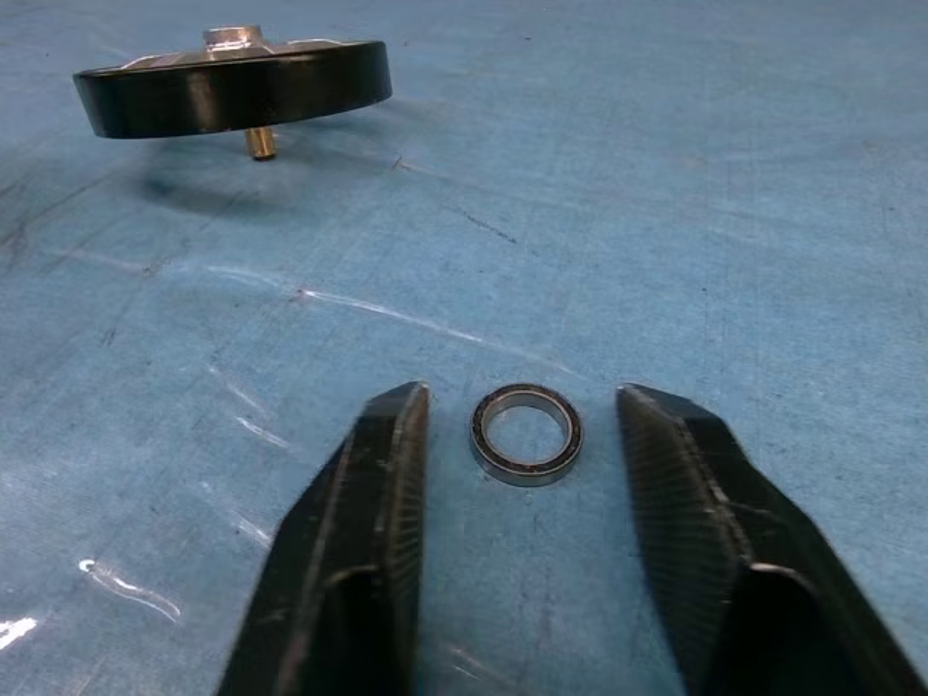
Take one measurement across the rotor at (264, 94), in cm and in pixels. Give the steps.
Real size ≈ 7.4 cm
Opposite edges: (76, 72), (367, 106)
Size in pixels = sqrt((367 - 76)^2 + (106 - 72)^2) = 293 px
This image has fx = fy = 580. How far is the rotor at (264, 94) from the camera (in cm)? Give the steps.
Depth = focal length * real size / size in pixels = 580 * 7.4 / 293 = 14.6 cm
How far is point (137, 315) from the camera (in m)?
0.131
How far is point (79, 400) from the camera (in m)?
0.113
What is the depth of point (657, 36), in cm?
25.9
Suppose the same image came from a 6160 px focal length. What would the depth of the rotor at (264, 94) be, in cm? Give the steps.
Depth = focal length * real size / size in pixels = 6160 * 7.4 / 293 = 155.6 cm
